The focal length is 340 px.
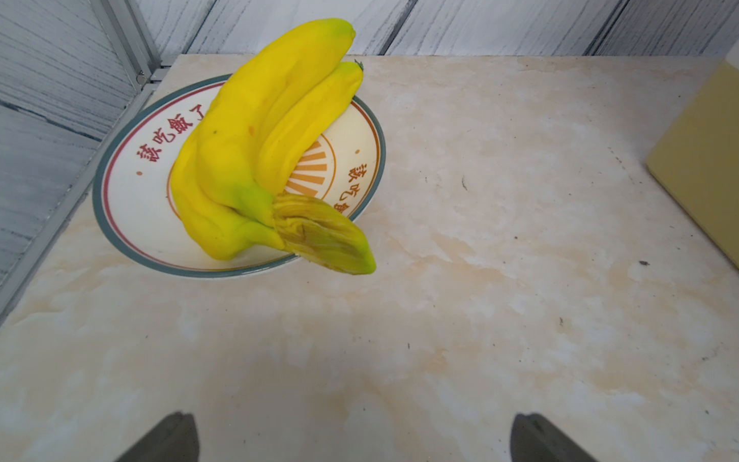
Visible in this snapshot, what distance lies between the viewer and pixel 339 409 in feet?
0.544

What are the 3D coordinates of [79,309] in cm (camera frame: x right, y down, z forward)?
(-16.9, 4.3, 18.5)

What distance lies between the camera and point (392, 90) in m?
0.327

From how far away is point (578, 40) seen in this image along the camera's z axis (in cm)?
38.4

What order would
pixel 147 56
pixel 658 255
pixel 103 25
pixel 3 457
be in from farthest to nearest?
pixel 147 56, pixel 103 25, pixel 658 255, pixel 3 457

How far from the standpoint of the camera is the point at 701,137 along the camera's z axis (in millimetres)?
235

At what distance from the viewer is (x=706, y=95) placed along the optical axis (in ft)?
0.759

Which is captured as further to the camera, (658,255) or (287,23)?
(287,23)

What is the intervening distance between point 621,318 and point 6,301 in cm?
41.2

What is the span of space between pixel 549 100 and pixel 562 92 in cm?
2.0

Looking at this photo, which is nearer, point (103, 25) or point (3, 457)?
point (3, 457)

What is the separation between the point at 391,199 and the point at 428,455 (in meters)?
0.147

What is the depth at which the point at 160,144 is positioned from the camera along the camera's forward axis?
0.250 m

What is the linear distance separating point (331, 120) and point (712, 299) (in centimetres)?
25.8

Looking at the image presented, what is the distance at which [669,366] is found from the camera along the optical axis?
190 millimetres

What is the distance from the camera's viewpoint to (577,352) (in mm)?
191

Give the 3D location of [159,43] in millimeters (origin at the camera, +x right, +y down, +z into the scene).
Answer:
(-240, -200, 370)

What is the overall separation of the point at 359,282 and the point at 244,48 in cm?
31.2

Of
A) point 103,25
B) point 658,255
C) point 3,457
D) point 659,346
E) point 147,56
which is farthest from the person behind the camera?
point 147,56

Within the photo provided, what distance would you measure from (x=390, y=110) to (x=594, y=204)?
0.172 metres

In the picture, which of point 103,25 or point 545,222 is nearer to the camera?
point 545,222

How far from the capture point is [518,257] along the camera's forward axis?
0.735ft

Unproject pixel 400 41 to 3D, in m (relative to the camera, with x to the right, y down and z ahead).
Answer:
(0.032, -0.194, 0.377)
